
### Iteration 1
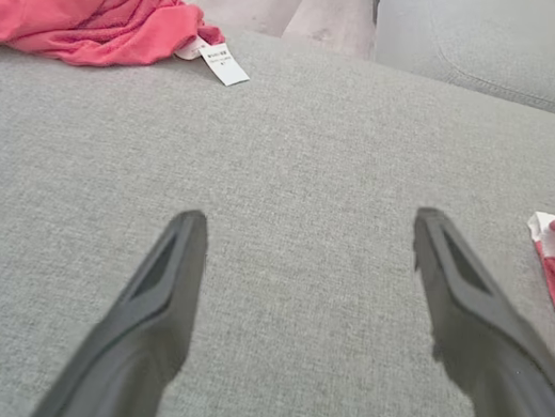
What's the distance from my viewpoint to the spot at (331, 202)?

28.1 centimeters


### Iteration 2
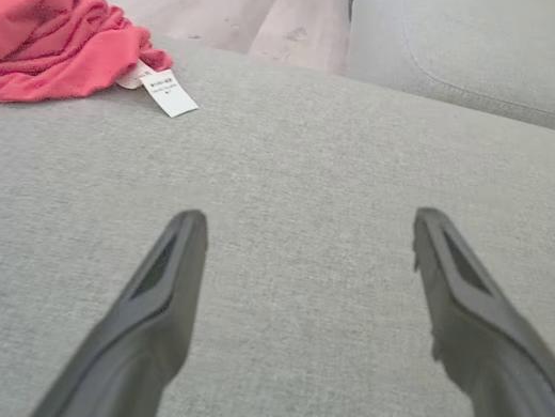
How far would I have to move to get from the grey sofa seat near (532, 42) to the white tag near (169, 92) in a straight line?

59.5 centimeters

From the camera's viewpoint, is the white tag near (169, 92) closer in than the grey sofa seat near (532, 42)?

Yes

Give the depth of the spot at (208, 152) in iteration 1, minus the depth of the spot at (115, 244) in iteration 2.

5.1 centimeters

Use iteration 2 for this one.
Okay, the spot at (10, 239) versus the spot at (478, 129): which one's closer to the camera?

The spot at (10, 239)

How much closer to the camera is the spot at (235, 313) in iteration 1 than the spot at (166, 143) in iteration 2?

9.1 centimeters

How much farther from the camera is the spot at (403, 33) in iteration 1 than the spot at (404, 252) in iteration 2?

63.5 centimeters

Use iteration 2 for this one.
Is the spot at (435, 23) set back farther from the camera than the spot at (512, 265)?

Yes

